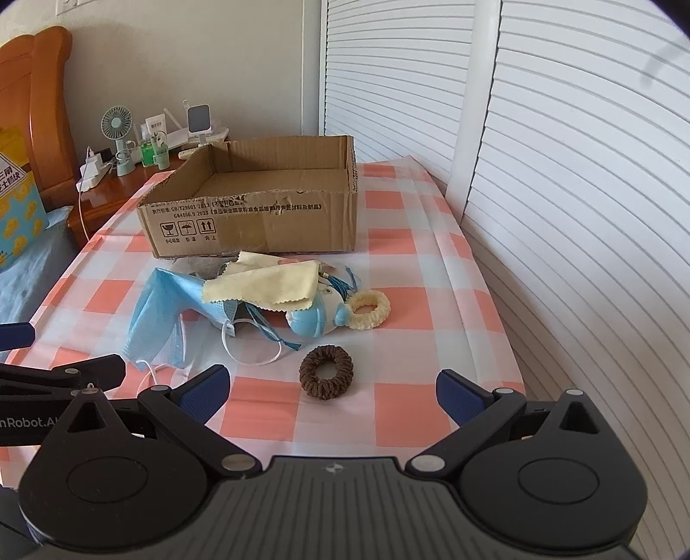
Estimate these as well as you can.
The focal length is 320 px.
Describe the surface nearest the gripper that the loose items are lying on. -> It is a flat surface covered with a pink-and-white checked cloth.
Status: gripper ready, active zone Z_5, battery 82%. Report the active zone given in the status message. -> The active zone is Z_5.
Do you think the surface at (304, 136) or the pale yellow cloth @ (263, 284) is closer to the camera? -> The pale yellow cloth @ (263, 284) is closest.
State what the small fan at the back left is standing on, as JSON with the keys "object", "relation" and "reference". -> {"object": "small fan", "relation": "on", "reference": "wooden bedside table"}
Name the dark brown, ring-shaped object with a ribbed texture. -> It looks like a fabric hair tie.
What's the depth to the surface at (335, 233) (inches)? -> Close to 13.2 in.
